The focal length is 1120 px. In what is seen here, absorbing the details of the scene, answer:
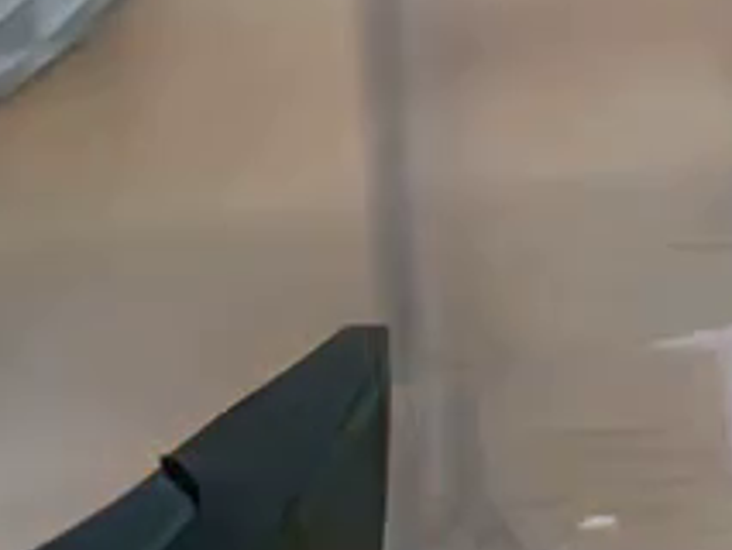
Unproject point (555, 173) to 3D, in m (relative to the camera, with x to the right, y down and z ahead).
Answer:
(0.036, -0.019, 0.210)

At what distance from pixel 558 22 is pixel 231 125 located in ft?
0.215

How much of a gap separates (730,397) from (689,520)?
24mm

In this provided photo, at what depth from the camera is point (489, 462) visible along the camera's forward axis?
0.684ft

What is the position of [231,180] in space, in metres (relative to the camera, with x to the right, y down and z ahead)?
(-0.025, -0.018, 0.212)

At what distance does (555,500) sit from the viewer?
8.18 inches

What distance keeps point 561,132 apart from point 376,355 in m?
0.123

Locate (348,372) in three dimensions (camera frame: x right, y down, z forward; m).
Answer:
(-0.001, 0.008, 0.093)

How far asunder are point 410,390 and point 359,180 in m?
0.040

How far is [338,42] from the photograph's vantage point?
21.2 cm

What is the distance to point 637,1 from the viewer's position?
210 millimetres

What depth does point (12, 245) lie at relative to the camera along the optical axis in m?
0.213

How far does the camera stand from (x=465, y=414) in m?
0.209

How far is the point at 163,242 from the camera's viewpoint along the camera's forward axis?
212mm

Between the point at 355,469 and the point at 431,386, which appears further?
the point at 431,386

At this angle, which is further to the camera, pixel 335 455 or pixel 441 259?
pixel 441 259

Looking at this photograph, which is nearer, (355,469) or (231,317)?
(355,469)

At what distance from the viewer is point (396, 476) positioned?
209mm

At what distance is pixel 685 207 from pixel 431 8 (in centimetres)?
6.2

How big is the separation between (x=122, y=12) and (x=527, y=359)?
3.97 inches

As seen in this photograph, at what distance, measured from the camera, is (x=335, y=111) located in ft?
0.694
